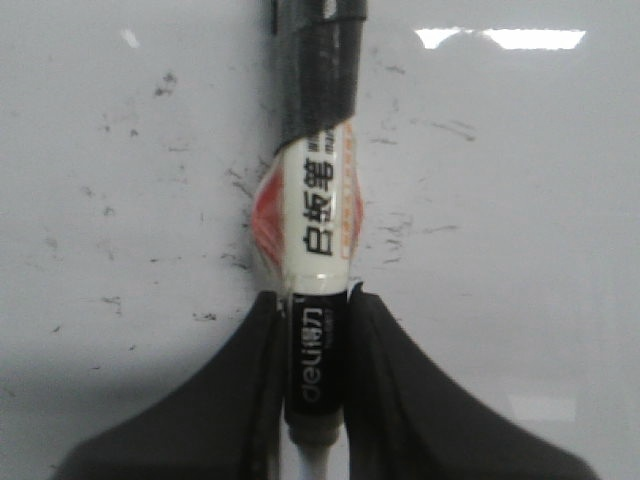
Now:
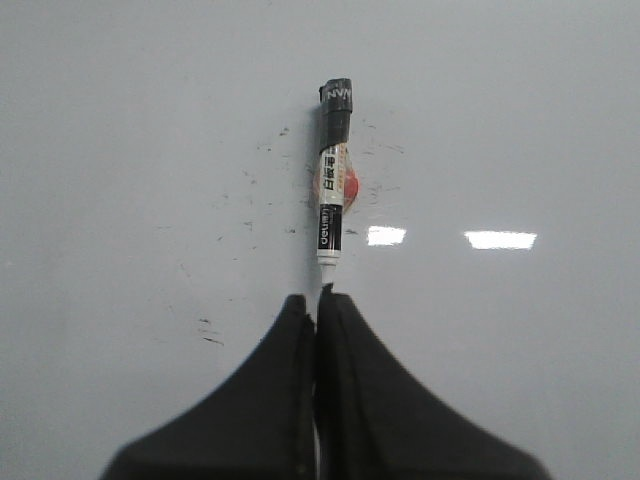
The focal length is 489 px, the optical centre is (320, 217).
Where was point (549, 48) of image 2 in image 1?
out of view
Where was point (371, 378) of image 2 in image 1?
on the gripper
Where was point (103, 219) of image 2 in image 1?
out of view
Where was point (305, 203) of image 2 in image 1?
[233, 259]
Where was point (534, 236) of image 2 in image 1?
out of view
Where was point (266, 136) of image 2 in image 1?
[121, 98]
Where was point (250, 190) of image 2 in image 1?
[103, 230]
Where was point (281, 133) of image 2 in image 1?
[158, 90]
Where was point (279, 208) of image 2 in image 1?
[175, 270]
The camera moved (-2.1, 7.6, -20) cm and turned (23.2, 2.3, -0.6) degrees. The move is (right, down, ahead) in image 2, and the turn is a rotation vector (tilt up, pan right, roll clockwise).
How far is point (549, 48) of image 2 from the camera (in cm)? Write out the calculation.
Same point in image 1: out of view, so can't triangulate
Estimated depth ≈ 33.3 cm
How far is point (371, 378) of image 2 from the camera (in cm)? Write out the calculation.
Same point in image 1: it moves with the camera, so can't triangulate
Estimated depth ≈ 7.8 cm
